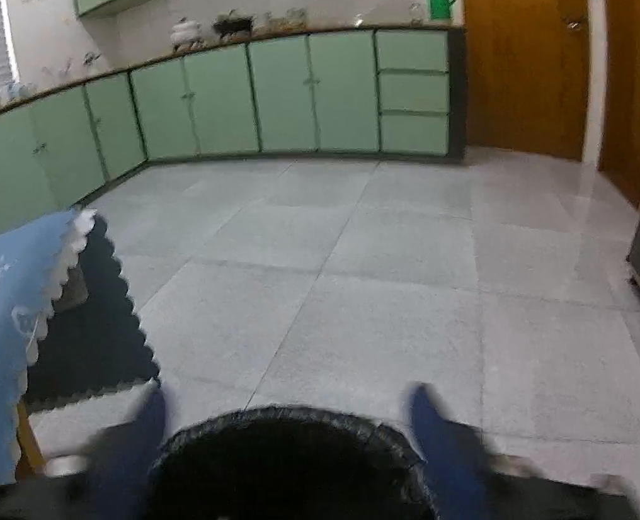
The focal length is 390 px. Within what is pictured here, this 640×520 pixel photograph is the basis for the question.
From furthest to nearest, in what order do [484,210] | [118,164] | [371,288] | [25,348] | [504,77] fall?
[118,164] → [504,77] → [484,210] → [371,288] → [25,348]

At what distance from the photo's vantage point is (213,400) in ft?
2.56

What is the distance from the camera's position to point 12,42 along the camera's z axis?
5.481ft

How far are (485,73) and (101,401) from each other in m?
2.55

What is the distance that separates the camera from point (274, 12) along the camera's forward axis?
223.2cm

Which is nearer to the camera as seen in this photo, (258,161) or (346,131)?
(346,131)

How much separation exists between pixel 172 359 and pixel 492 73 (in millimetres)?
2364

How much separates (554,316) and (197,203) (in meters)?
1.56

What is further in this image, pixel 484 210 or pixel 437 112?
pixel 437 112

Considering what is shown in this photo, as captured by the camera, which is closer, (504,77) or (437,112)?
(437,112)

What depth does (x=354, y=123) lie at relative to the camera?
6.616 feet

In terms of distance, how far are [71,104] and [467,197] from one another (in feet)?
7.22

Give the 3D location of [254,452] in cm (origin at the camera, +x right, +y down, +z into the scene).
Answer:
(-7.2, 21.6, 39.4)

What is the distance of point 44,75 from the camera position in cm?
199.0

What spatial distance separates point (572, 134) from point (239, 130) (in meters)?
2.16

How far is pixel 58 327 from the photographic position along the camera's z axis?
0.53m

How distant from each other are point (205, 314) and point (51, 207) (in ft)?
4.86

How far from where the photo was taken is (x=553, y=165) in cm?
201.0

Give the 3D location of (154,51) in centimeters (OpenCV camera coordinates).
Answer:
(-127.9, -170.8, 258.4)

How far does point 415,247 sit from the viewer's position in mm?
1271

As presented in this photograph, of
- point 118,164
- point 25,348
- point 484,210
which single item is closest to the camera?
point 25,348

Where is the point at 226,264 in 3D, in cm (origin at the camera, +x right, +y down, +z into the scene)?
(-31.2, 1.4, 127.3)

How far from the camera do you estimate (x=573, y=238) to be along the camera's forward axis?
1271 millimetres
